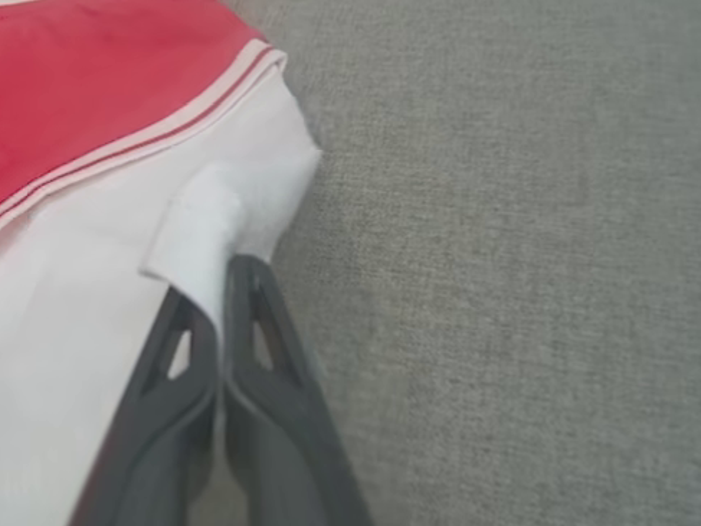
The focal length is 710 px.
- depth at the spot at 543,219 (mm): 175
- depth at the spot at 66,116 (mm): 187
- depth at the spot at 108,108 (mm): 185
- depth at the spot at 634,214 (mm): 174
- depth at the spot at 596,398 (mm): 154
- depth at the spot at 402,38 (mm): 212
